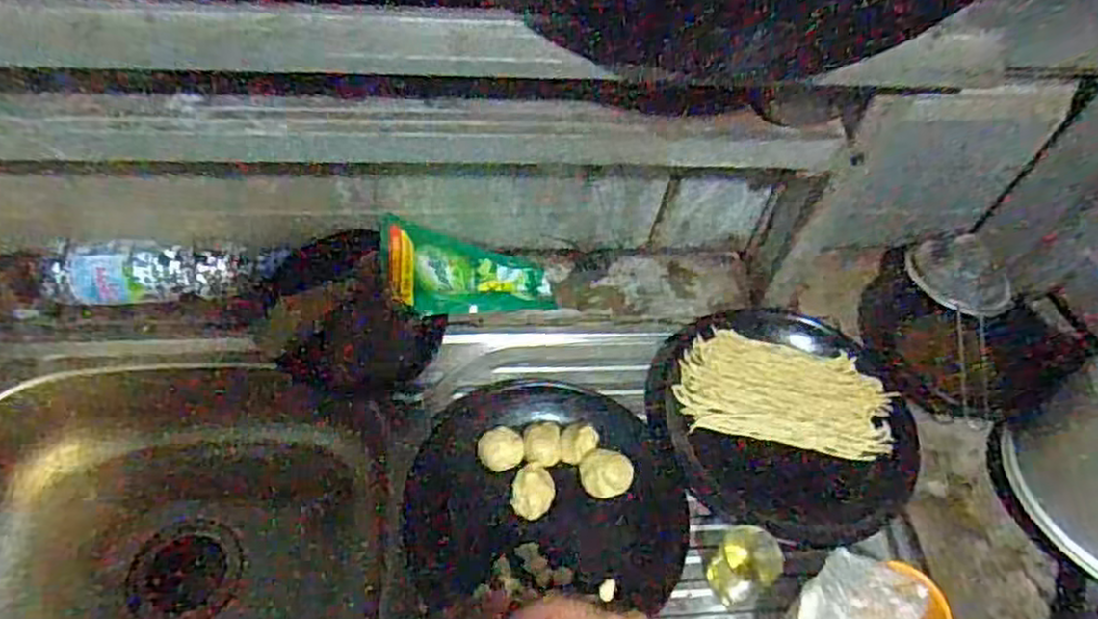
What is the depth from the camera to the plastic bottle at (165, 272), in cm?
76.3
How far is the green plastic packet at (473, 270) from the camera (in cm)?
78.6
